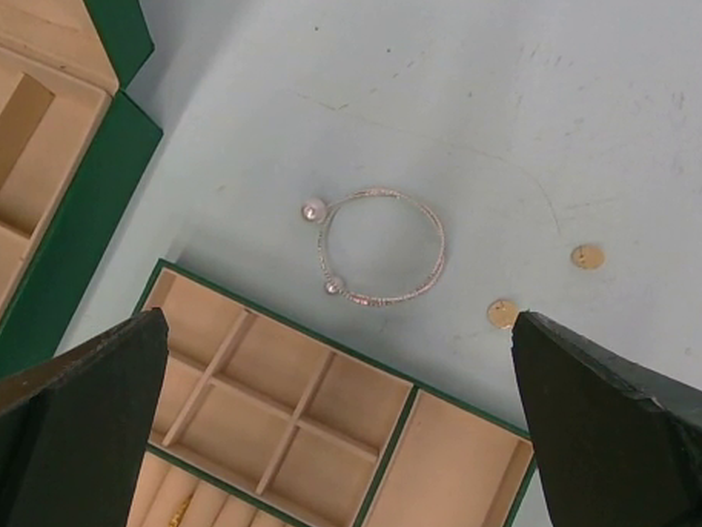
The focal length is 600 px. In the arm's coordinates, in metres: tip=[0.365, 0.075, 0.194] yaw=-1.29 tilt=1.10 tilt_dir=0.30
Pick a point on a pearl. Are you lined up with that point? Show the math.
Pearl: at (314, 209)
Going straight down, the gripper lands at: (357, 357)
Gap right in the image ≈ -0.023 m
Gap up in the image ≈ 0.080 m
Image right, in the arm's axes = (cos(yaw), sin(yaw)) = (cos(-1.29), sin(-1.29)) = (0.277, -0.961)
Image up, in the arm's axes = (-sin(yaw), cos(yaw)) = (0.961, 0.277)
Move = gap right × image right + gap up × image up = -0.023 × (0.277, -0.961) + 0.080 × (0.961, 0.277) = (0.071, 0.044) m
Target = tip + move = (0.365, 0.075) + (0.071, 0.044) = (0.436, 0.119) m
Length of the move = √(0.071² + 0.044²) = 0.084 m
Lined up (within 0.02 m)? 0.084 ≥ 0.02, so no
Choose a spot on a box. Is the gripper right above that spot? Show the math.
Box: at (0, 145)
Going straight down, the gripper lands at: (357, 357)
Gap right in the image ≈ -0.195 m
Gap up in the image ≈ 0.115 m
Image right, in the arm's axes = (cos(yaw), sin(yaw)) = (cos(-1.29), sin(-1.29)) = (0.277, -0.961)
Image up, in the arm's axes = (-sin(yaw), cos(yaw)) = (0.961, 0.277)
Move = gap right × image right + gap up × image up = -0.195 × (0.277, -0.961) + 0.115 × (0.961, 0.277) = (0.056, 0.219) m
Target = tip + move = (0.365, 0.075) + (0.056, 0.219) = (0.421, 0.294) m
Length of the move = √(0.056² + 0.219²) = 0.226 m
Lined up (within 0.02 m)? 0.226 ≥ 0.02, so no
